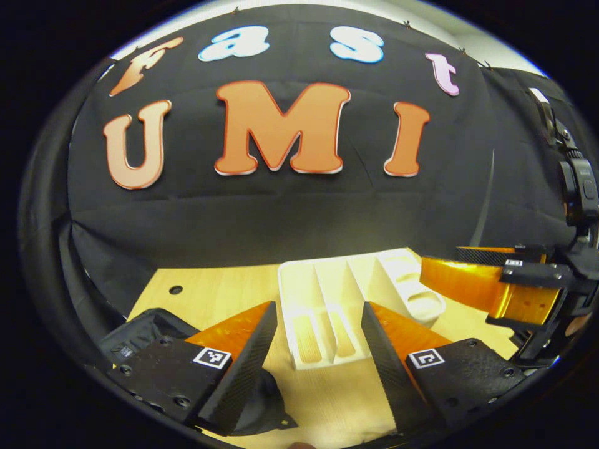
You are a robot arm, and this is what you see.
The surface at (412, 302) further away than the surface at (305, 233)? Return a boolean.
false
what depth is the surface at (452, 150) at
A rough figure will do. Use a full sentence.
The camera sees the surface at (452, 150) at a depth of 59 cm.
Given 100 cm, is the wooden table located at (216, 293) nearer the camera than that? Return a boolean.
true
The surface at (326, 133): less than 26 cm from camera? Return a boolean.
false
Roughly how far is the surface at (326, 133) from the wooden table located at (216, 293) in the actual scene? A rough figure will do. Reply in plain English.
Straight-line distance, the surface at (326, 133) to the wooden table located at (216, 293): 66 cm.
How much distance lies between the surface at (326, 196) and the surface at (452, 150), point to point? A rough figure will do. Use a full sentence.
The surface at (326, 196) and the surface at (452, 150) sit about 60 cm from each other.
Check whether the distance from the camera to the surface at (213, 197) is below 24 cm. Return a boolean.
false
